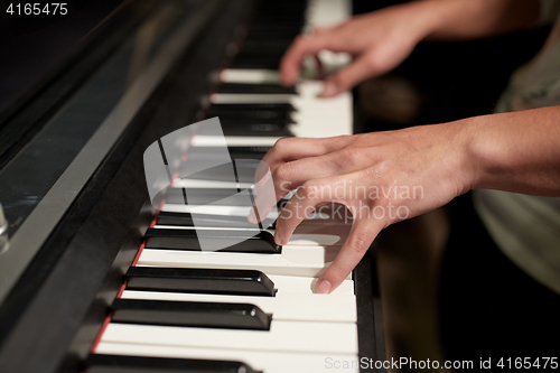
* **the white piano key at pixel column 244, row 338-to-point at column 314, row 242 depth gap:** 6.4 cm
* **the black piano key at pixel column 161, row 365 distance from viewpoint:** 32.2 cm
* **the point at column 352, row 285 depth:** 37.5 cm
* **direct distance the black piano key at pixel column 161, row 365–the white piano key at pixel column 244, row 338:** 4.9 cm
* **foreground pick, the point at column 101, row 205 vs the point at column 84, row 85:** the point at column 101, row 205
